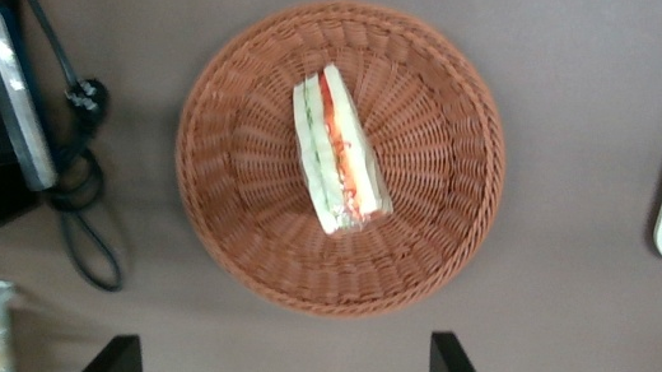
The real-world width of the basket is close to 29.4 cm.
The 3D distance between the basket at [448, 247] and the sandwich at [339, 149] comes to 15.7 cm.
In this image, the depth of the basket is roughly 47.3 cm.
The sandwich has a depth from the camera of 39.6 cm.
